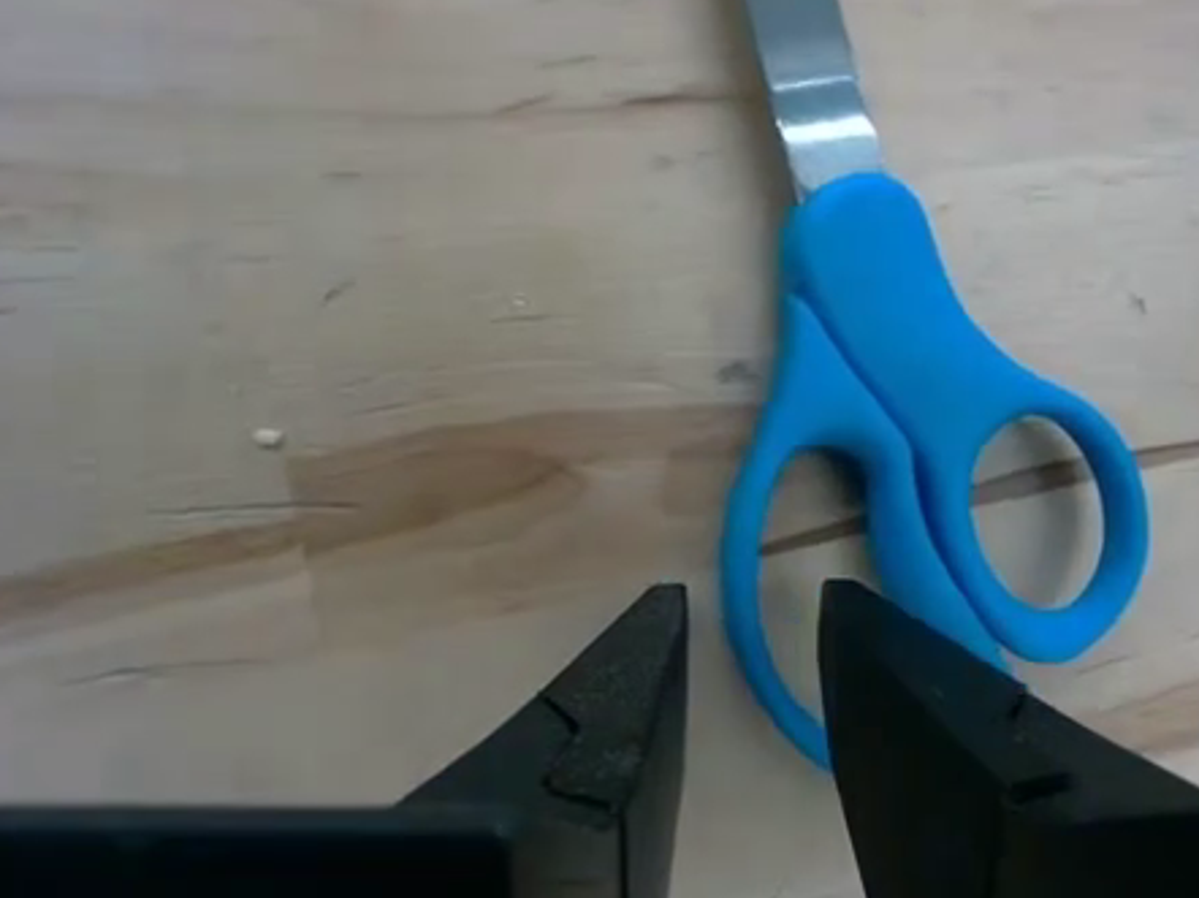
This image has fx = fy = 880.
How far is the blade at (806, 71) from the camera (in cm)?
10.9
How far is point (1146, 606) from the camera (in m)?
0.121
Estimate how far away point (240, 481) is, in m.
0.094
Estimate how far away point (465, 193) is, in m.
0.095
